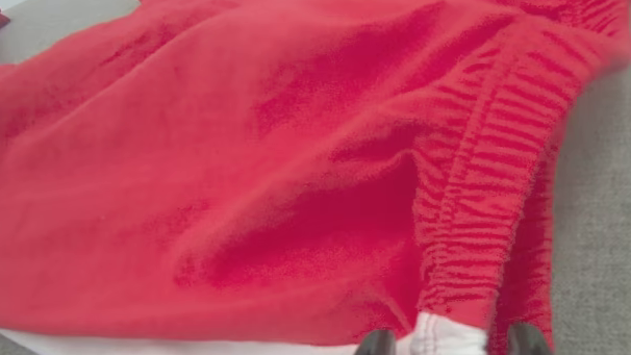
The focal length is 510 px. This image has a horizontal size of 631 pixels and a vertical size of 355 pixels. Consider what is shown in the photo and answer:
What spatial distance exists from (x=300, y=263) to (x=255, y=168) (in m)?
0.040

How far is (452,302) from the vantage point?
0.319 feet

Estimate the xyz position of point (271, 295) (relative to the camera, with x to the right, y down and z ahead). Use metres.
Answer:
(-0.012, 0.032, 0.144)

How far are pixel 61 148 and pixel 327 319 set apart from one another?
14.0cm

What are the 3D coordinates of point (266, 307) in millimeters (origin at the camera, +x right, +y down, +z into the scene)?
(-14, 35, 142)

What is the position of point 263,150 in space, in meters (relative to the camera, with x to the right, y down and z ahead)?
(-0.015, -0.008, 0.171)

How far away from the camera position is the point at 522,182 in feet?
0.335

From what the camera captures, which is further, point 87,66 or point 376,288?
point 87,66

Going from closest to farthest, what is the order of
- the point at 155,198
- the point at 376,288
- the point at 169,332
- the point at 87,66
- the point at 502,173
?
the point at 502,173
the point at 376,288
the point at 169,332
the point at 155,198
the point at 87,66

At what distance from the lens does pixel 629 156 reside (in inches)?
4.81

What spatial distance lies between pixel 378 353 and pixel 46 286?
143 mm

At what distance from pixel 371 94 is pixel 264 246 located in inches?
1.97

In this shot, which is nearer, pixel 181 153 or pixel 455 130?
pixel 455 130

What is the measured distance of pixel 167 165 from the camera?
196 millimetres

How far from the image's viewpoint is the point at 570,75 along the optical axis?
10.8cm

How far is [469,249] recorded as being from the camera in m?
0.099

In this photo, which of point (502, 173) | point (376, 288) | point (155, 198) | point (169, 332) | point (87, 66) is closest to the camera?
point (502, 173)

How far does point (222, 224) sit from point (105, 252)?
5.7cm

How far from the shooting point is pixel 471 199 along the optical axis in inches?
4.01

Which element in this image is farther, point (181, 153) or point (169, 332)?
point (181, 153)

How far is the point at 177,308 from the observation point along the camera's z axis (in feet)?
0.526

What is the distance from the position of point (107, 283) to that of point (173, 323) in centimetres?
3.6

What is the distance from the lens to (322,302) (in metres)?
0.132
